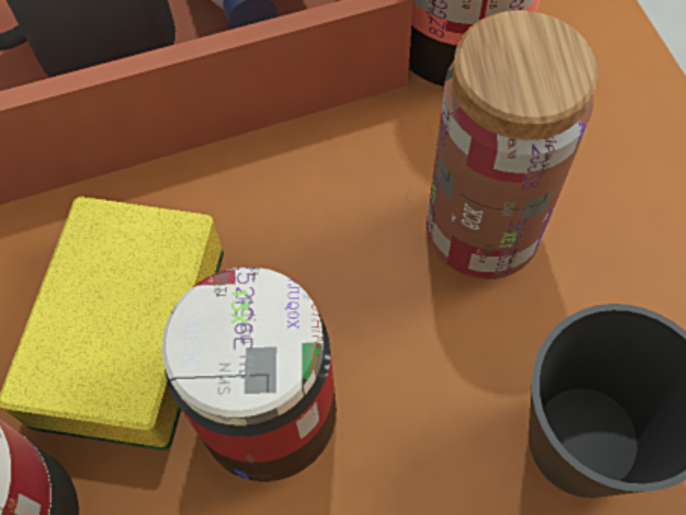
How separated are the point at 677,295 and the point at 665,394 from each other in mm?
85

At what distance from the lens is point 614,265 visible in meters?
0.453

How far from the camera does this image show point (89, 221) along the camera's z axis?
1.399 ft

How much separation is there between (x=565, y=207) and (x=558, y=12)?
14.7 cm

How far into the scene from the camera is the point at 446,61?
0.488 meters

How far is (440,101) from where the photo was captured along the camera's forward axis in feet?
1.654

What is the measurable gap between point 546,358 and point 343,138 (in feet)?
0.647

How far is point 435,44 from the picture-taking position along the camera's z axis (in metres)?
0.479

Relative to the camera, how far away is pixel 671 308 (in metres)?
0.441

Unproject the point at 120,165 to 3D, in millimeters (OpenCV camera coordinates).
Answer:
(-126, -52, 484)

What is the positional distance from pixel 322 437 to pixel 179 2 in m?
0.304

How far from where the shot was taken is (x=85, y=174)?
0.480m

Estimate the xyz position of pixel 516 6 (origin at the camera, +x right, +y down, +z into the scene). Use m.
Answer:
(0.095, -0.138, 0.451)

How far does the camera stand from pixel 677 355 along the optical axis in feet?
1.183

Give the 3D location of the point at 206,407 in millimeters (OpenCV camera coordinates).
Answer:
(-50, 54, 313)

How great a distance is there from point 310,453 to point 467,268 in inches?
4.95

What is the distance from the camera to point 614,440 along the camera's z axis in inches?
16.03
